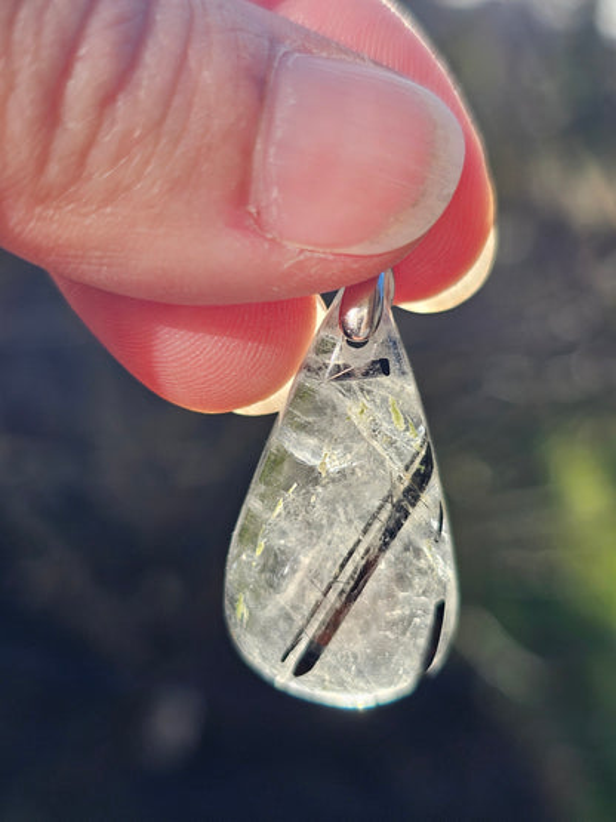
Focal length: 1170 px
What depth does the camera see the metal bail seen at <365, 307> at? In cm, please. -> 8.0 cm
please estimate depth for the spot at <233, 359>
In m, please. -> 0.093 m
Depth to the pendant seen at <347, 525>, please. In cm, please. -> 8.0 cm
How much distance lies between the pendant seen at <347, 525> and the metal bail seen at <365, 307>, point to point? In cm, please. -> 1.5 cm
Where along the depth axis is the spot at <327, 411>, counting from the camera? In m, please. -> 0.080 m
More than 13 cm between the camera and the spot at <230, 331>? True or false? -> false
